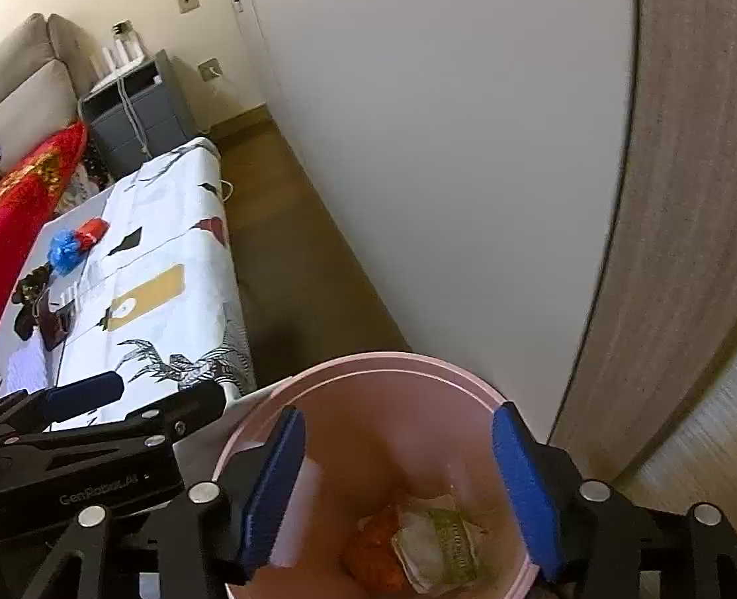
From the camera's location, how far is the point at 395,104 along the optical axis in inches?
9.92

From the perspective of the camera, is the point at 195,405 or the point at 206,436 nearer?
the point at 195,405

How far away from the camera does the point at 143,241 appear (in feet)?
1.658

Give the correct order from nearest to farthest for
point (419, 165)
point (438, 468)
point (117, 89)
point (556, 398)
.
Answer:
point (556, 398)
point (419, 165)
point (438, 468)
point (117, 89)

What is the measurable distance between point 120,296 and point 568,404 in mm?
474

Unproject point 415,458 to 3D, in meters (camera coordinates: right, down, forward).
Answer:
(0.050, 0.174, 0.422)

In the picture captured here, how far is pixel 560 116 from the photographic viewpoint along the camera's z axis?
0.115m

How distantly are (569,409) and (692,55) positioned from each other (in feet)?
0.577

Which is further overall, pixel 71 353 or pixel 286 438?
pixel 71 353

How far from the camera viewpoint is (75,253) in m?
0.528

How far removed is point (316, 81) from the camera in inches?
17.53

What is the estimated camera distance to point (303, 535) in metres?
0.368

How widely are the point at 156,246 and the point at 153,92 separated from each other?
1.039 metres

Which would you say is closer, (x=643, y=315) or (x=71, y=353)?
(x=643, y=315)

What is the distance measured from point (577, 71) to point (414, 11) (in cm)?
11.1

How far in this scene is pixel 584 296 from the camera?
14.5cm

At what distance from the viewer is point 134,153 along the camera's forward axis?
1224 millimetres

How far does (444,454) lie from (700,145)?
1.254 ft

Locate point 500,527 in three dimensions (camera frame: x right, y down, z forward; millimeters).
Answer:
(130, 229, 347)

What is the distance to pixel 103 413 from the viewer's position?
0.307 meters

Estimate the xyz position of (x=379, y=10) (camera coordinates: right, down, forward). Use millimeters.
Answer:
(3, -173, 199)

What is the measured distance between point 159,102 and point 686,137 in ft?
4.981

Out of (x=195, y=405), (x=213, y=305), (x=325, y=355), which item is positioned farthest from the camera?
(x=325, y=355)
